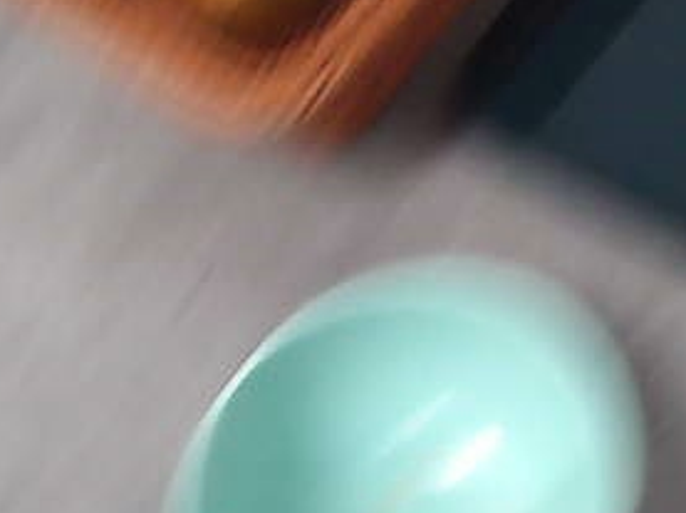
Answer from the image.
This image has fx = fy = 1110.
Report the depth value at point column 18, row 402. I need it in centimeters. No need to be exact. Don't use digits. forty-one centimetres
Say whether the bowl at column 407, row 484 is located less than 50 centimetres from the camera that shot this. yes
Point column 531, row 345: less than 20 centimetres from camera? no
